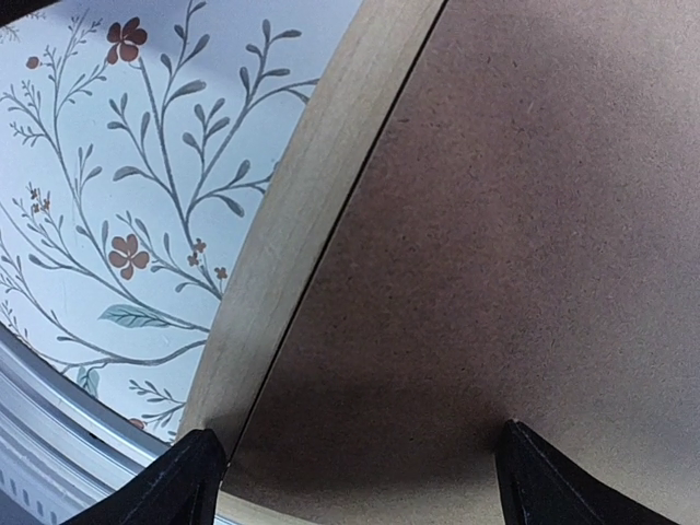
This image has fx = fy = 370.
What is the distance between the camera and point [139, 303], in cm?
=> 11.4 centimetres.
Point [442, 340] — depth, in cm?
=> 8.8 centimetres.
does point [462, 108] sit closer to the lens than point [70, 304] does
=> Yes.
